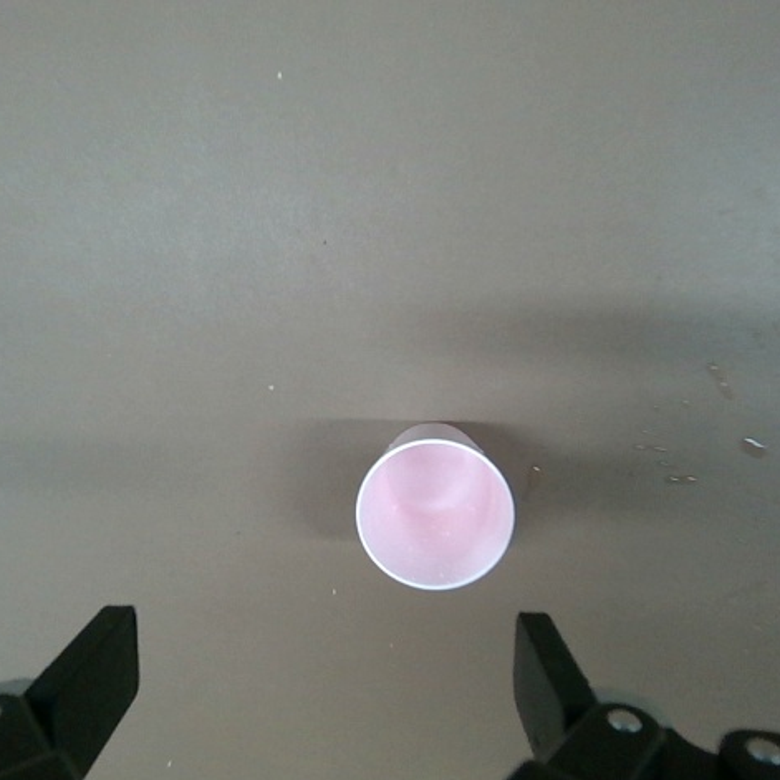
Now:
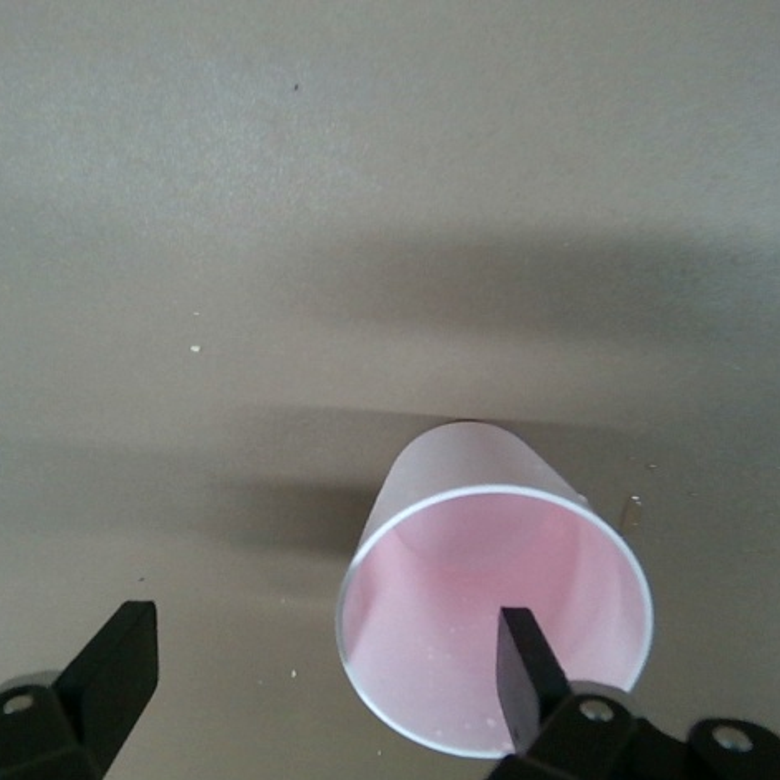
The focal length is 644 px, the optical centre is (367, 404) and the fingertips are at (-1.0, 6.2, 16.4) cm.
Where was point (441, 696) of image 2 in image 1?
[417, 567]
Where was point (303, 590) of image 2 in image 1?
[337, 534]
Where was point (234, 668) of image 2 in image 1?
[295, 590]
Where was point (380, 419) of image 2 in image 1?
[380, 424]
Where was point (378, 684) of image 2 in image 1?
[381, 554]
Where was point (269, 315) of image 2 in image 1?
[314, 366]
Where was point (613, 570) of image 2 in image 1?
[493, 490]
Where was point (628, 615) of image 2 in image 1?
[504, 513]
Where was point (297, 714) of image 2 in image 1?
[338, 620]
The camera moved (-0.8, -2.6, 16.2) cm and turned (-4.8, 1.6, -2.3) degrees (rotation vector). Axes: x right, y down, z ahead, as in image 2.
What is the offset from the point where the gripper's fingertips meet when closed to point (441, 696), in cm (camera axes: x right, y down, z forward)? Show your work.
In image 1: (417, 567)
Lens distortion: small
With the camera's turn undone = (417, 567) rotated by (4.8, -1.6, 2.3) degrees = (393, 512)
Shift in y = 512 - 696 = -184 px
Pixels from centre = 512 - 404 = 108 px
Depth = (focal length * move down - pixels from centre * move ahead) / shift = (644 * (-2.6) - 108 * 16.2) / (-184) = (-1674.4 - 1749.6) / (-184) = -3424 / (-184) = 18.6 cm
Right of the camera = (x - centre x) * depth / focal length = (441 - 367) * 18.6 / 644 = 2.1 cm
Down from the camera = (y - centre y) * depth / focal length = (696 - 404) * 18.6 / 644 = 8.4 cm
From the fingertips = (right, down, depth) - fingertips = (2.1, 8.4, 18.6) - (-1.0, 6.2, 16.4) = (3.1, 2.2, 2.2) cm
Between the fingers? no
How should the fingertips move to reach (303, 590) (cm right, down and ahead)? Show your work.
In image 1: (337, 534)
Lens distortion: small
With the camera's turn undone = (337, 534) rotated by (4.8, -1.6, 2.3) degrees = (315, 477)
Shift in y = 477 - 590 = -113 px
Pixels from centre = 477 - 404 = 73 px
Depth = (focal length * move down - pixels from centre * move ahead) / shift = (644 * (-2.6) - 73 * 16.2) / (-113) = (-1674.4 - 1182.6) / (-113) = -2857 / (-113) = 25.3 cm
Right of the camera = (x - centre x) * depth / focal length = (303 - 367) * 25.3 / 644 = -2.5 cm
Down from the camera = (y - centre y) * depth / focal length = (590 - 404) * 25.3 / 644 = 7.3 cm
From the fingertips = (right, down, depth) - fingertips = (-2.5, 7.3, 25.3) - (-1.0, 6.2, 16.4) = (-1.5, 1.1, 8.9) cm
Between the fingers? no
